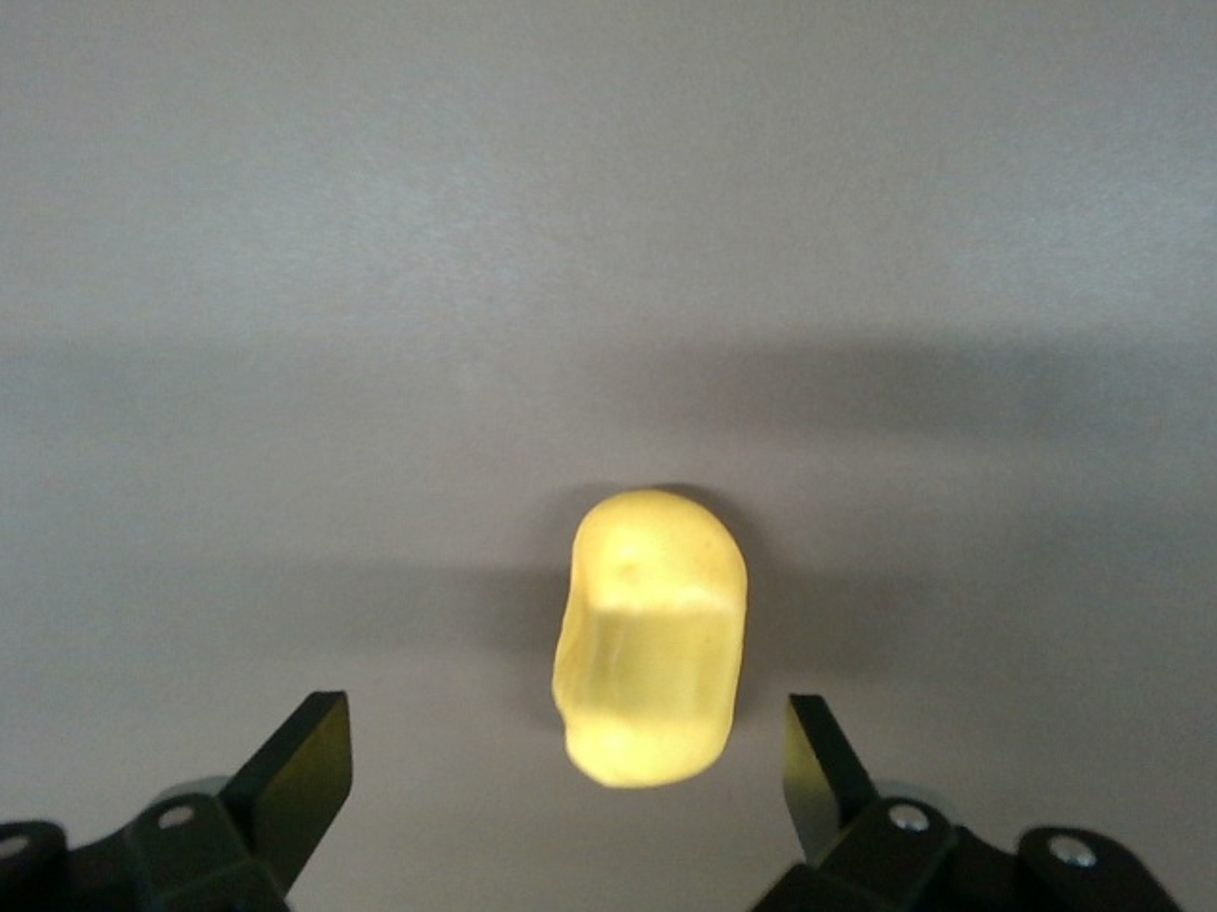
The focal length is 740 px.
Ignore everything else; how wide is the potato at (x=651, y=637)?
~5.6 centimetres
I need the length of the potato at (x=651, y=637).
~9.1 centimetres
Let me know the depth of the potato at (x=651, y=637).
~21.6 centimetres
Range to the bare table at (x=609, y=227)?
~23.4 centimetres
